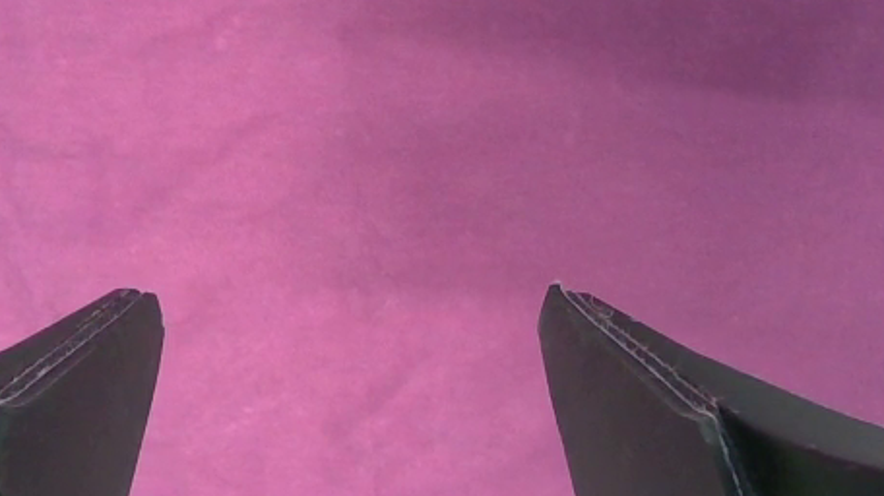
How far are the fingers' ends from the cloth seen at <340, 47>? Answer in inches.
3.6 in.

